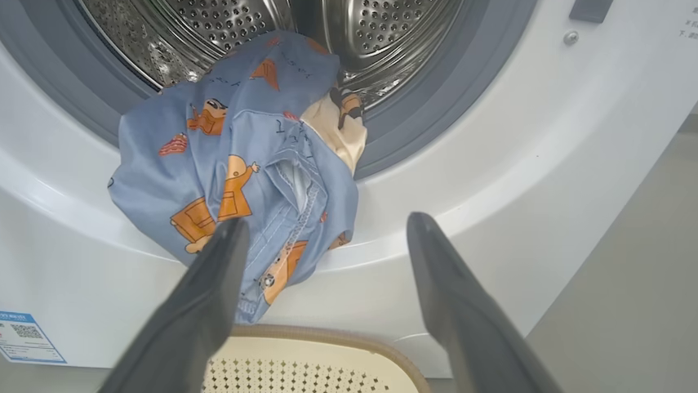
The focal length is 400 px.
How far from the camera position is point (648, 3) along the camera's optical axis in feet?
0.718

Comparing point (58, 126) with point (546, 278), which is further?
point (546, 278)

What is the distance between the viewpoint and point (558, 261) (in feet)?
1.189

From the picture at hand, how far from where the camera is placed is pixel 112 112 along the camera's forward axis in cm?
25.8

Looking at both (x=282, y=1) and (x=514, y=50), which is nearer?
(x=514, y=50)

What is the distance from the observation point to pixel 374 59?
23.89 inches

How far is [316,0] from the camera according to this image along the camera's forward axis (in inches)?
20.78

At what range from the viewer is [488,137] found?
0.287m

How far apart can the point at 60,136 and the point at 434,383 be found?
0.463m

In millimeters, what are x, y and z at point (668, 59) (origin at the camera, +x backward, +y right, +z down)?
(-234, 194, -83)

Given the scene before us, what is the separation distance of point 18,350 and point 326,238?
0.379 meters

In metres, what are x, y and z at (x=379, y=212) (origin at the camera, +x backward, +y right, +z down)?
(-0.330, 0.025, 0.013)

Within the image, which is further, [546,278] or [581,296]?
[581,296]

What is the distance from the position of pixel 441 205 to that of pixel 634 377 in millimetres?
421

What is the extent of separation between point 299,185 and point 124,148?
0.391ft

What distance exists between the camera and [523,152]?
0.290 m

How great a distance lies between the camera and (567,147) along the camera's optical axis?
0.279 meters

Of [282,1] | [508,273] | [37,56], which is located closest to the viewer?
[37,56]

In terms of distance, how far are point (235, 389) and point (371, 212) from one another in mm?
260

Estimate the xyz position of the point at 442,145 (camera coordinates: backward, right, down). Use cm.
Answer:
(-29.3, 6.9, -3.7)

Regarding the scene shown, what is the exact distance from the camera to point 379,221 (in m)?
0.335

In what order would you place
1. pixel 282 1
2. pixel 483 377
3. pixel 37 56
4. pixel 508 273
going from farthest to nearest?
pixel 282 1 → pixel 508 273 → pixel 37 56 → pixel 483 377
